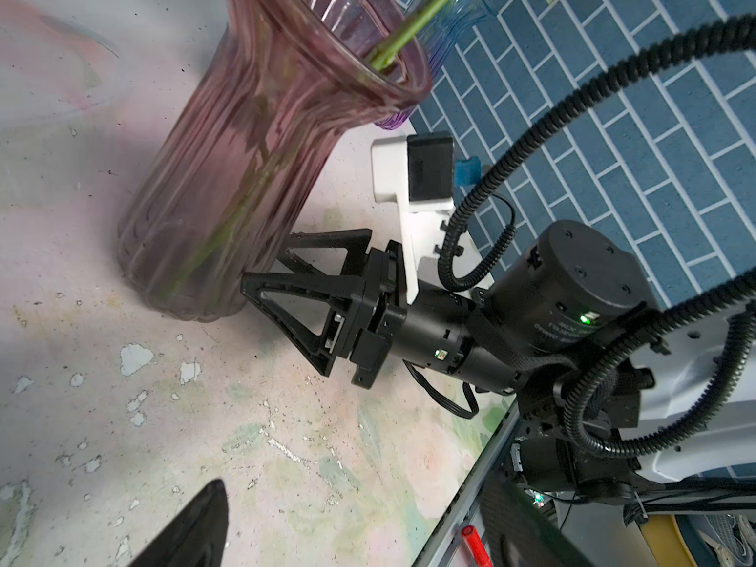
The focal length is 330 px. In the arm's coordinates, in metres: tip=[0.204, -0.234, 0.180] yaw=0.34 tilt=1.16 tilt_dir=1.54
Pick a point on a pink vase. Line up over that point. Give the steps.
Pink vase: pixel (287, 89)
Spot straight below the gripper: (176, 510)
Gap right in the picture ~ -0.040 m, after correcting for the viewing angle (in raw pixels, the point is right of the landing spot)
Gap up in the picture ~ 0.148 m
Picture right, in the arm's axes = (cos(yaw), sin(yaw)) = (cos(0.34), sin(0.34)) = (0.943, 0.333)
Picture up, in the arm's axes = (-sin(yaw), cos(yaw)) = (-0.333, 0.943)
Move = gap right * picture right + gap up * picture up = -0.040 * (0.943, 0.333) + 0.148 * (-0.333, 0.943) = (-0.087, 0.126) m
Target = tip + move = (0.204, -0.234) + (-0.087, 0.126) = (0.117, -0.108) m
Length of the move = sqrt((-0.087)**2 + 0.126**2) = 0.153 m
Lined up to begin with (within 0.02 m)? 0.153 >= 0.02, so no
